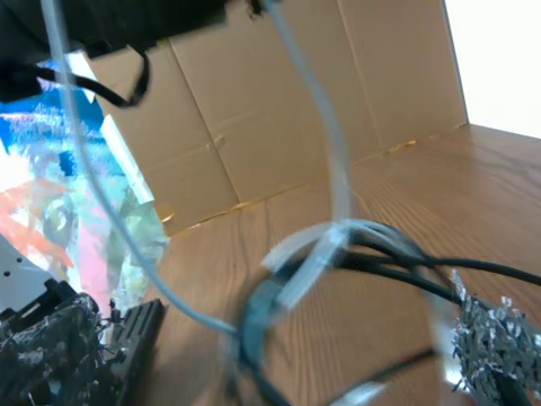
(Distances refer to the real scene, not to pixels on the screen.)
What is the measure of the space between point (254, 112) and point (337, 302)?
547 millimetres

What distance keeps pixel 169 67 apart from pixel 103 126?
0.218m

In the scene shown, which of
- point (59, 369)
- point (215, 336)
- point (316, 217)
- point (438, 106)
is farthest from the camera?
point (438, 106)

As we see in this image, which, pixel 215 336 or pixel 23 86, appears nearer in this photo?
pixel 23 86

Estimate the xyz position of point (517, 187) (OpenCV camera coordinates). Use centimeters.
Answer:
(37.6, -2.3, 55.4)

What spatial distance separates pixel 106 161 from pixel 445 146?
80.3 cm

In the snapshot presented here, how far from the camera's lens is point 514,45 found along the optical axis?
66.1 cm

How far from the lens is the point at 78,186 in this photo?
3.022 feet

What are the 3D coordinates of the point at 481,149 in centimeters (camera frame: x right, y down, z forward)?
(42.0, -10.7, 72.6)

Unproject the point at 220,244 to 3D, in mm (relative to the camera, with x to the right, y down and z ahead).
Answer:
(-107, 88, 781)

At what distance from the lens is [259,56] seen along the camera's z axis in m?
0.835

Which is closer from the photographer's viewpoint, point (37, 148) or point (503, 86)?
point (503, 86)

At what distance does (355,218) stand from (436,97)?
43.6 centimetres

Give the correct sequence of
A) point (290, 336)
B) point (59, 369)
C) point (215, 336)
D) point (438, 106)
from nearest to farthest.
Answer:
point (59, 369), point (290, 336), point (215, 336), point (438, 106)

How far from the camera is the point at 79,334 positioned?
0.291ft

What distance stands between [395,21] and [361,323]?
0.701 meters

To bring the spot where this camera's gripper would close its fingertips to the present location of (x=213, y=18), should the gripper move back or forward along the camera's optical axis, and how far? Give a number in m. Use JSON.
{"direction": "forward", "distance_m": 0.031}

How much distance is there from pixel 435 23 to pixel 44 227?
1088 mm

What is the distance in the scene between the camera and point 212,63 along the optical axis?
0.837 meters

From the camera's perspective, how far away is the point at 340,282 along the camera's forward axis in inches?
19.76

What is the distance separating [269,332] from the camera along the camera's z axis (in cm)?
46.2

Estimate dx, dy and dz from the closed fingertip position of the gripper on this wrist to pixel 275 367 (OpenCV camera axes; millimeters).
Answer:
(7, 147, 310)

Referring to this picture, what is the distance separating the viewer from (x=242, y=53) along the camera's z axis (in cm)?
83.2

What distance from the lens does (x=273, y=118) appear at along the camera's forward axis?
0.881 metres

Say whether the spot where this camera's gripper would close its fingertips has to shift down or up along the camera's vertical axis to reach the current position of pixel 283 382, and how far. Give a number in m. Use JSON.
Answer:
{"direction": "down", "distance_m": 0.153}

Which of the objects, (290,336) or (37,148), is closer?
(290,336)

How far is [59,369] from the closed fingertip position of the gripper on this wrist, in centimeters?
4.8
